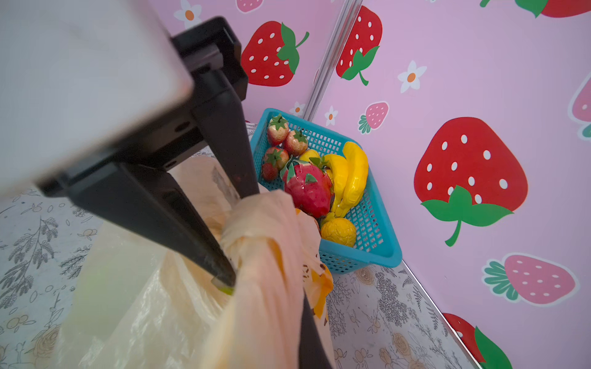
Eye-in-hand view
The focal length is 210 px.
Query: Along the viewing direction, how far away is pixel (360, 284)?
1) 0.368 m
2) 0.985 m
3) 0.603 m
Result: 1
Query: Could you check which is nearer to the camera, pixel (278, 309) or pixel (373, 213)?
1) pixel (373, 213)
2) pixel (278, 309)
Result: 2
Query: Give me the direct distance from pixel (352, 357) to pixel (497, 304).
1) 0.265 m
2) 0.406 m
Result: 1
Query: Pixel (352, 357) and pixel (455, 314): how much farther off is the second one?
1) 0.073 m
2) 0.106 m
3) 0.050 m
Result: 2
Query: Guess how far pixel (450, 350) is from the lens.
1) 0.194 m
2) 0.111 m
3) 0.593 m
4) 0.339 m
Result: 4
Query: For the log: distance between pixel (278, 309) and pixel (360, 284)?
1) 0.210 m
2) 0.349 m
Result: 2
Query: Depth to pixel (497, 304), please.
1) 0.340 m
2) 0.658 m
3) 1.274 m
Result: 1
